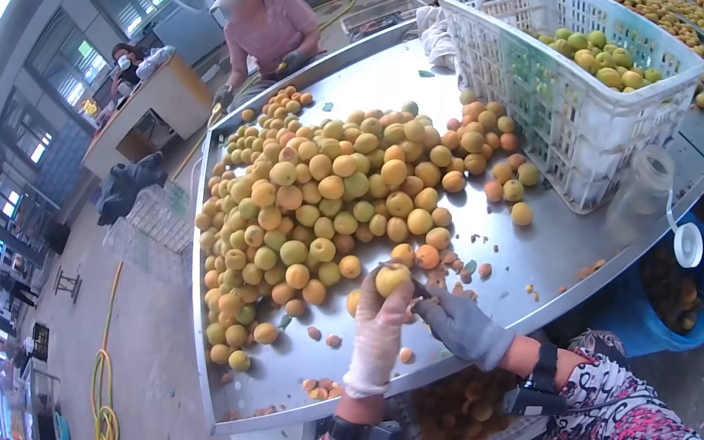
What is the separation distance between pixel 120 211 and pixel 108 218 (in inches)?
3.26

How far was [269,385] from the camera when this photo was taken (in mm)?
499

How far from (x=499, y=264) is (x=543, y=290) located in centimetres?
9.1

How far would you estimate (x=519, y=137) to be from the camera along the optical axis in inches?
20.81

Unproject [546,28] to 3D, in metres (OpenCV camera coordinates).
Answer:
(0.517, -0.537, 0.563)

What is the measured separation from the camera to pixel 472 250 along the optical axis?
0.485m

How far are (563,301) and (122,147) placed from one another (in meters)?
2.774

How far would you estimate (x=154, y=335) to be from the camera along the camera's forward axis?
1.196 metres

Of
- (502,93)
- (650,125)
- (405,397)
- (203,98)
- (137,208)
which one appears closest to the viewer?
(650,125)

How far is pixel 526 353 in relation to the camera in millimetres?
258

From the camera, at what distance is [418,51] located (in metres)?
0.837

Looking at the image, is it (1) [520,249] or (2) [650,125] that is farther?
(1) [520,249]

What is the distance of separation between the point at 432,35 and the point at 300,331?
895mm

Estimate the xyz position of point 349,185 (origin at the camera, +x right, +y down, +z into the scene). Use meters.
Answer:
(-0.006, -0.062, 0.545)

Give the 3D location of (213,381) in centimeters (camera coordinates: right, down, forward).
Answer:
(-30.7, 34.3, 53.0)

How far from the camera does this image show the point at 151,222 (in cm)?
120.1

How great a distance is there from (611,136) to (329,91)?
0.823m

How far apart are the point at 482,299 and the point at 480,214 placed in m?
0.165

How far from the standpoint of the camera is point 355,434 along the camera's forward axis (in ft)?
0.932

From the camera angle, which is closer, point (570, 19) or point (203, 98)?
point (570, 19)

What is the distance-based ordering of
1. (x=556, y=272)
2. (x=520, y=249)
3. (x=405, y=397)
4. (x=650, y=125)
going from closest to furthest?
(x=650, y=125)
(x=556, y=272)
(x=520, y=249)
(x=405, y=397)

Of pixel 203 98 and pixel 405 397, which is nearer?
pixel 405 397

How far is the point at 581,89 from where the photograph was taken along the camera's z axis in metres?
0.273
